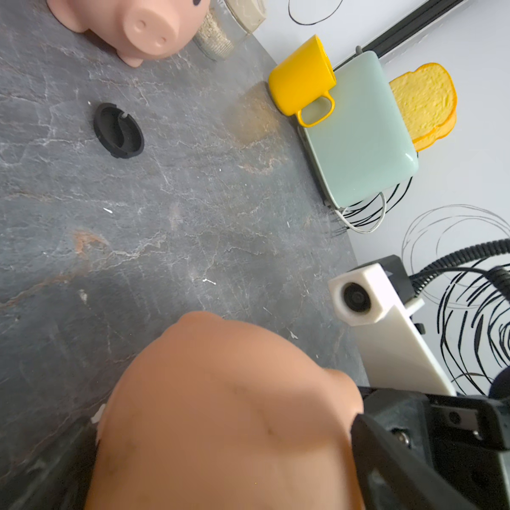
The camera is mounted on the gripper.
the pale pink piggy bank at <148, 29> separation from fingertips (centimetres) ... 20.4
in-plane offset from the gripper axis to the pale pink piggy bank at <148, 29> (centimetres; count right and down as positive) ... -4.4, -12.7
